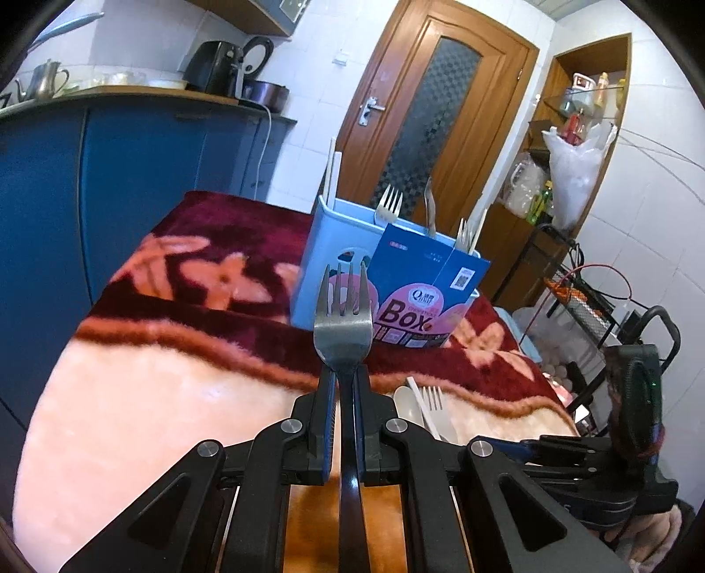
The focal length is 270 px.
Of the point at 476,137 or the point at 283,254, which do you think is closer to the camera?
the point at 283,254

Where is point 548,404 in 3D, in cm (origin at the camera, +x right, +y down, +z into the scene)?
(28.0, 14.2, 28.0)

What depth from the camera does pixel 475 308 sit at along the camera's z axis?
43.3 cm

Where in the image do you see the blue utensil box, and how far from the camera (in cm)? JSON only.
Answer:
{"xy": [335, 246], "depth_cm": 21.3}

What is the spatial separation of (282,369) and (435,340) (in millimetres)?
175

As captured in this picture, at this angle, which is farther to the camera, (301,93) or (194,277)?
(301,93)

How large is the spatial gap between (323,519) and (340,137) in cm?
154.5

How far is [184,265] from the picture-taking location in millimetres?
254

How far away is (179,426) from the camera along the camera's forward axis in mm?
132

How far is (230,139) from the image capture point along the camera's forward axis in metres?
0.816

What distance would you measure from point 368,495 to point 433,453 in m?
0.113

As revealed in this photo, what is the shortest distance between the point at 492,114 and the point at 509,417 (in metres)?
1.579

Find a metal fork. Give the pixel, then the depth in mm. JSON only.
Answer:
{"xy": [342, 317], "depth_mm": 116}

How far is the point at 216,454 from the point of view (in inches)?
2.39

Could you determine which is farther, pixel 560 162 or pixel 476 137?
pixel 476 137

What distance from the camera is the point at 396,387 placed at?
227 millimetres

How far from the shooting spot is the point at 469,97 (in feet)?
3.480

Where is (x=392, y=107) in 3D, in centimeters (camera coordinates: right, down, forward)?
(24.4, -102.7, 116.3)

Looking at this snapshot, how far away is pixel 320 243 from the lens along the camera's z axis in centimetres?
21.3
